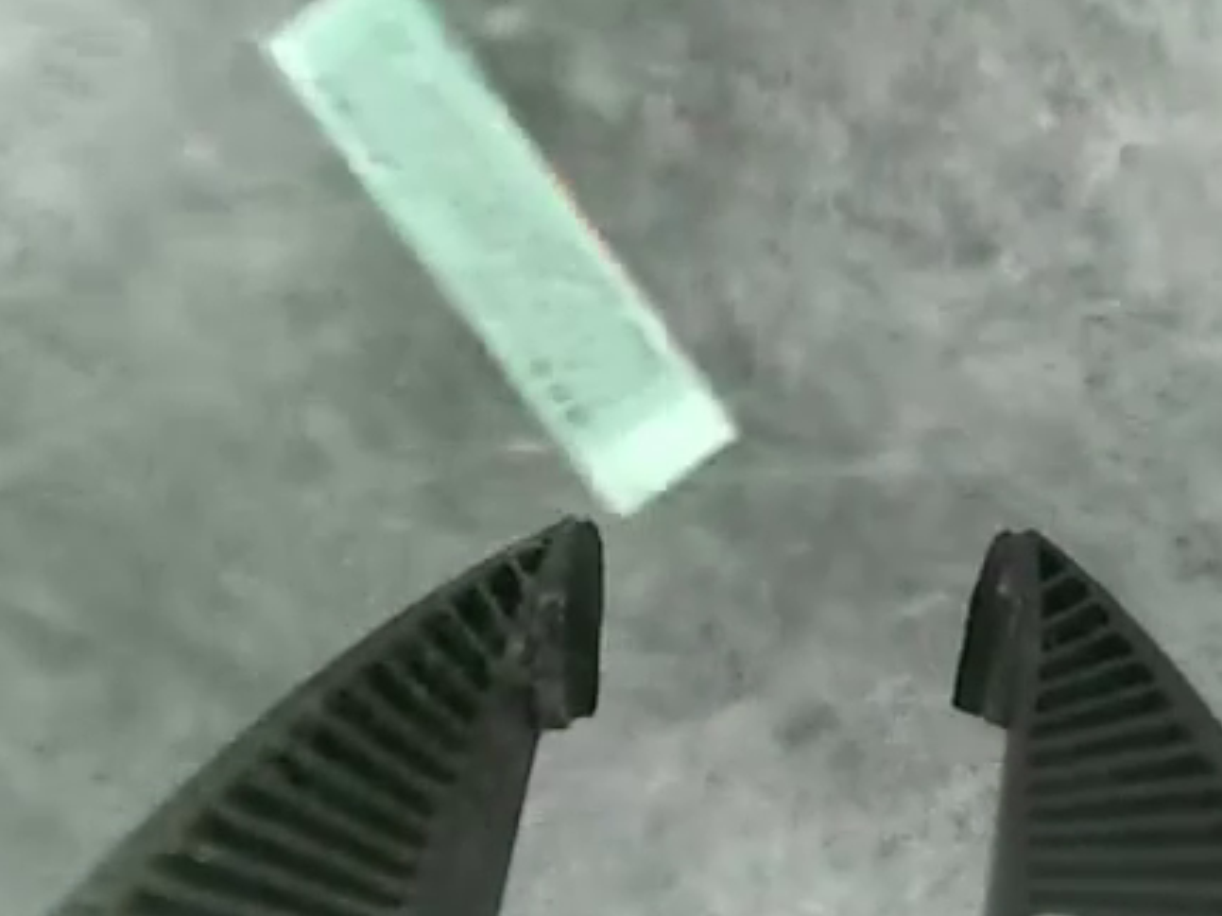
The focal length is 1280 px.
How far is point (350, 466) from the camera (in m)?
0.15
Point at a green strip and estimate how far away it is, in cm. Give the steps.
Pixel: (372, 63)
Edges: (438, 282), (561, 191)
Size in pixels = √((561 - 438)² + (282 - 191)²) = 153 px
True size ≈ 1.7 cm
Depth = focal length × true size / size in pixels = 1280 × 1.7 / 153 = 14.2 cm
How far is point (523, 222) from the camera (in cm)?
14.1
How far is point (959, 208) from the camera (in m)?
0.14
